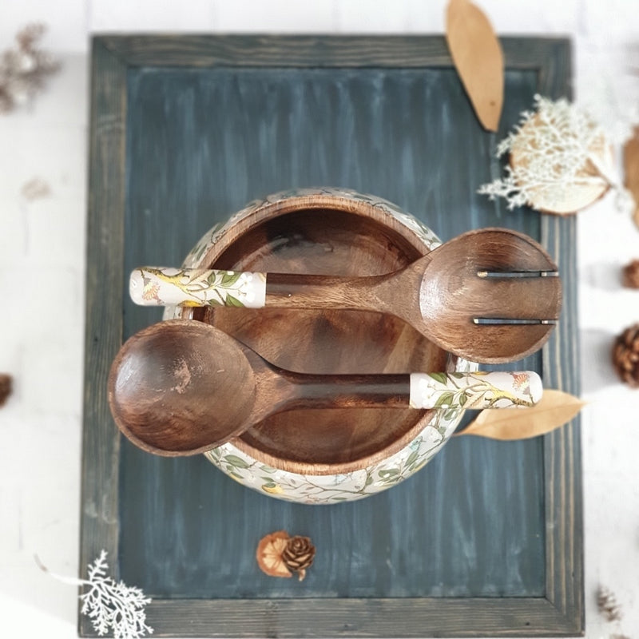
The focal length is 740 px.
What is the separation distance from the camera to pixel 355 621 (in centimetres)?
69

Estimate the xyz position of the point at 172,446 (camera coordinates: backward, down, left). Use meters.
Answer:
(-0.55, 0.09, 0.11)

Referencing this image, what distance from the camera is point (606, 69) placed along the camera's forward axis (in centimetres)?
83

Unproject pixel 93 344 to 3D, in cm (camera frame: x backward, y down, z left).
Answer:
(-71, 2, 22)

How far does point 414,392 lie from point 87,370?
1.11ft

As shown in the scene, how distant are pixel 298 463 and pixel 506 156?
14.9 inches

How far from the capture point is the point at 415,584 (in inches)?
27.6

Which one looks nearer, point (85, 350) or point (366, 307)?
point (366, 307)

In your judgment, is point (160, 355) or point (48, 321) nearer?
point (160, 355)

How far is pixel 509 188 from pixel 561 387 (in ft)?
0.66

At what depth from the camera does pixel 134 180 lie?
2.38ft

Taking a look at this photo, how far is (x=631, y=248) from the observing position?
81 centimetres

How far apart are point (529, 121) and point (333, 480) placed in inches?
16.0

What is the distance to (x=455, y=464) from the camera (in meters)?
0.71

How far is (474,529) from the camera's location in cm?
71

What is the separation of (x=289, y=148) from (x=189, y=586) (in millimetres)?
433

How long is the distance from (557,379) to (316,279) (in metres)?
0.30

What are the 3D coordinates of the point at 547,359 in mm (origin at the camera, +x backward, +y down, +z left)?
(-718, 39, -221)

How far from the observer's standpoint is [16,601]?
780 mm

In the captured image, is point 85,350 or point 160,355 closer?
point 160,355

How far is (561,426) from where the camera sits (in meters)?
0.71
